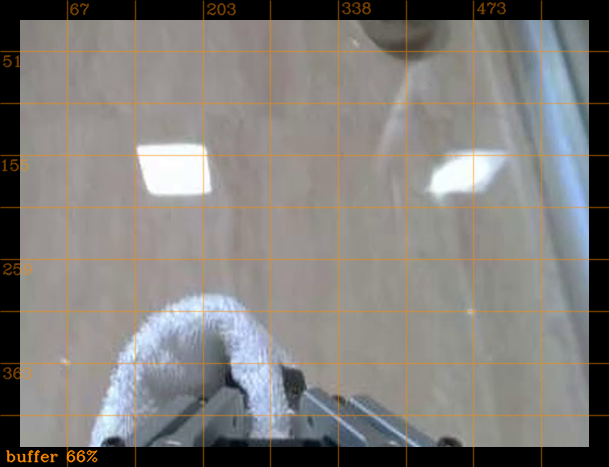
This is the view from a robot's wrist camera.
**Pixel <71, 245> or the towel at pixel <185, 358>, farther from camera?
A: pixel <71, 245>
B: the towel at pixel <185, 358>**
A

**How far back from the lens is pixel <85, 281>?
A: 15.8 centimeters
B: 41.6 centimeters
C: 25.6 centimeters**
B

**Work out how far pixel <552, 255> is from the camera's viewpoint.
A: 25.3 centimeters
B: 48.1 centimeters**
B

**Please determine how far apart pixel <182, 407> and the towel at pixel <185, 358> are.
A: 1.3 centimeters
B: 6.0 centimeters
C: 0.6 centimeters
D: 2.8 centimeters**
D

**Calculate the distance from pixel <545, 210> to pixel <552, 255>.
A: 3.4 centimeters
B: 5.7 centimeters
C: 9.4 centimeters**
A

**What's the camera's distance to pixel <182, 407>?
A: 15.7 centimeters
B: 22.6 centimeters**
A

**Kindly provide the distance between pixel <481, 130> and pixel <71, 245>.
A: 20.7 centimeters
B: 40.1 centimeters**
B

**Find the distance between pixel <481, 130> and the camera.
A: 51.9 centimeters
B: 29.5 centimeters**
A

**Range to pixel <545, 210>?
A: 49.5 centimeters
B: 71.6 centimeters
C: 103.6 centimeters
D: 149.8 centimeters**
A

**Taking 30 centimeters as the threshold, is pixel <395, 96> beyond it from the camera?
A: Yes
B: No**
A

